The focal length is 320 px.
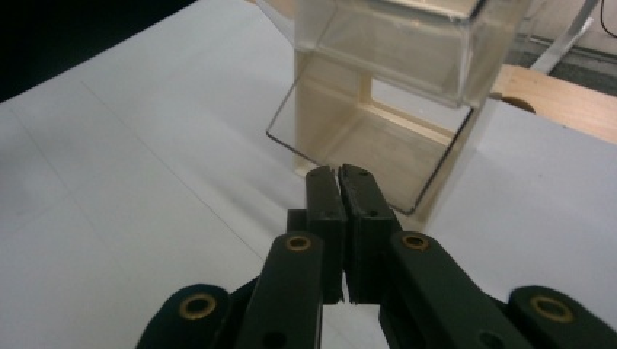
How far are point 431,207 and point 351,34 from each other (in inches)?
5.77

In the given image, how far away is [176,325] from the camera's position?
2.03 inches

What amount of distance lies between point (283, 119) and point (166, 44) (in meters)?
0.276

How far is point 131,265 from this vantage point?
0.284m

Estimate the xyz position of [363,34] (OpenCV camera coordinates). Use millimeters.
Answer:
(39, -98, 221)

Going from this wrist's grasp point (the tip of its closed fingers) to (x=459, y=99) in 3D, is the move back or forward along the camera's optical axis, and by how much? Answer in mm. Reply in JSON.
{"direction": "forward", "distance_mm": 68}

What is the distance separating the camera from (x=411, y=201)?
11.27 inches

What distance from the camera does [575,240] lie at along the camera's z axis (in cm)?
25.2

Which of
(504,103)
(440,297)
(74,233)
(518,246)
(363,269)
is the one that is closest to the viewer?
(440,297)

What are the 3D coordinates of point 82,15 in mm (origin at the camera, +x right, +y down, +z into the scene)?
(-439, -309, 611)

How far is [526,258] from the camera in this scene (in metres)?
0.248

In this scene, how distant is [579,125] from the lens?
0.339m

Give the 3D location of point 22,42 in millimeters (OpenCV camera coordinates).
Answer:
(-505, -232, 557)

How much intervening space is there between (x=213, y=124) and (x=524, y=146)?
337 mm

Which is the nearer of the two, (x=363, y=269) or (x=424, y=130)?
(x=363, y=269)

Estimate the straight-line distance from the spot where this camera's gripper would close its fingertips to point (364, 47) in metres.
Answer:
0.142

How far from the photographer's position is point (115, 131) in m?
0.393

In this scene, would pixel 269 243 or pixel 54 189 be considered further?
pixel 54 189

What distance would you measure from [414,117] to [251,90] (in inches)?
8.09

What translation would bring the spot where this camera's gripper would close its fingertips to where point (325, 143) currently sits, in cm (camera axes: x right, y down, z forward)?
(0.9, -3.9, 21.9)

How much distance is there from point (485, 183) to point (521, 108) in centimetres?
13.8

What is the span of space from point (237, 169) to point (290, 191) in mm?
65

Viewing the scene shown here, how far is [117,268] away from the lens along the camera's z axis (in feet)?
0.932

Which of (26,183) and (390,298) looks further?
(26,183)

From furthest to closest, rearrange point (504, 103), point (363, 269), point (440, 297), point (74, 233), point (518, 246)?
point (504, 103), point (74, 233), point (518, 246), point (363, 269), point (440, 297)

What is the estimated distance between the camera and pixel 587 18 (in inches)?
51.51

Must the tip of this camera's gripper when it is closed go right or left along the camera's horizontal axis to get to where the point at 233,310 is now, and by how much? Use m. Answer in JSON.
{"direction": "left", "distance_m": 0.022}
